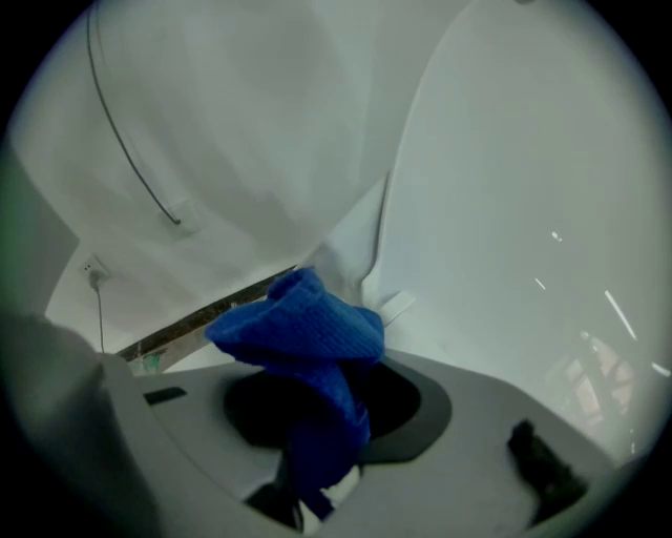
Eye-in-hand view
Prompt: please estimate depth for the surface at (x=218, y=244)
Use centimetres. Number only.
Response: 42.4

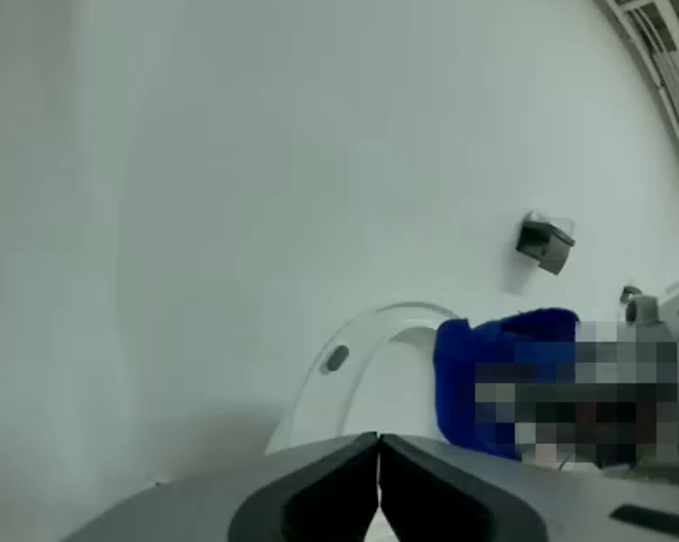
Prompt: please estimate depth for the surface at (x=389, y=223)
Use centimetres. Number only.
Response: 62.5

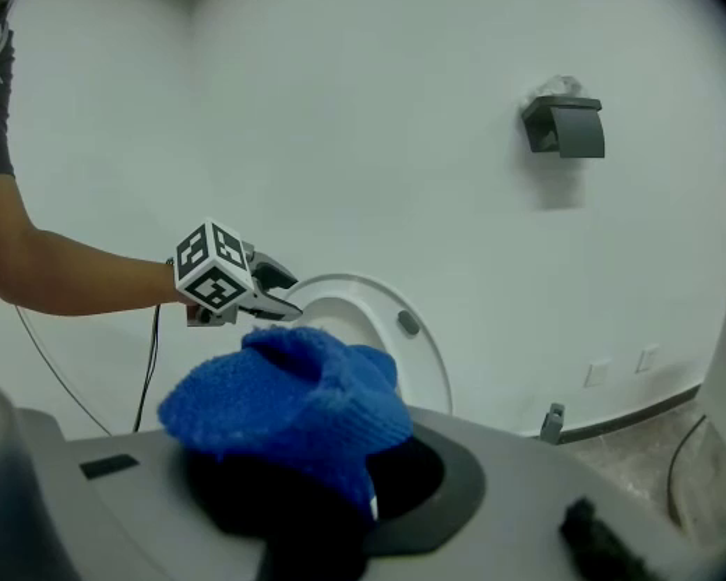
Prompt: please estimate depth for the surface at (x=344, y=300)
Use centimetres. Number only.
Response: 35.3

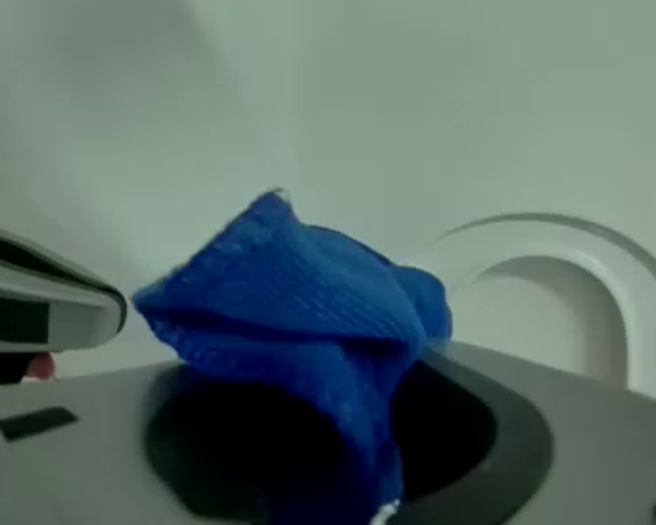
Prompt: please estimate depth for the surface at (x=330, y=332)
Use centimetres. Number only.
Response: 7.4

